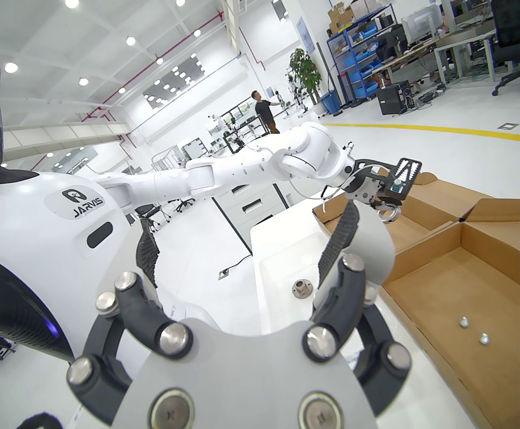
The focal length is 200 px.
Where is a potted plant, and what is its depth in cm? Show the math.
Location: (306, 70)
Opposite edges: (299, 80), (317, 69)
Apparent span = √((317 - 299)² + (80 - 69)²) = 21 px
Actual span ≈ 44.4 cm
Depth = focal length × actual span / apparent span = 200 × 44.4 / 21 = 422.9 cm
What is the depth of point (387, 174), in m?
0.348
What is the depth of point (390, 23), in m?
3.279
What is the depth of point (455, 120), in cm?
197.5
